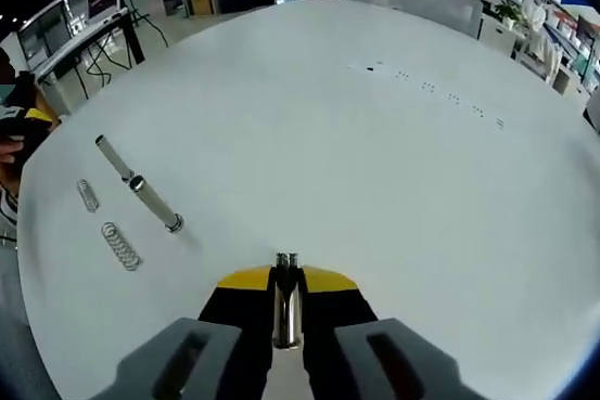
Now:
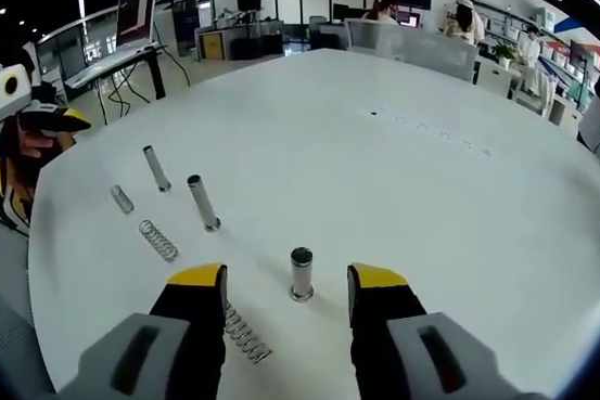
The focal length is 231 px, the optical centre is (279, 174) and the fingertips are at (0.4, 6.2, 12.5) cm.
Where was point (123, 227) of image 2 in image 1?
[90, 226]
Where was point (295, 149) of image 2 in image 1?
[277, 114]
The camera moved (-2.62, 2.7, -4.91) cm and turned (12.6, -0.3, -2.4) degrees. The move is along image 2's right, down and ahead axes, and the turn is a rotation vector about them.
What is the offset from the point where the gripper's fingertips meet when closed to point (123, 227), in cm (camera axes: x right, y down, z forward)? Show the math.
In image 1: (90, 226)
Lens distortion: too large to triangulate
Depth ≈ 21.3 cm
Right of the camera ≈ -17.7 cm
Down from the camera ≈ 6.1 cm
From the fingertips = (right, down, depth) - fingertips = (-17.7, 6.1, 21.3) - (0.4, 6.2, 12.5) = (-18.1, -0.1, 8.8) cm
Would the fingertips close on that exact spot? no
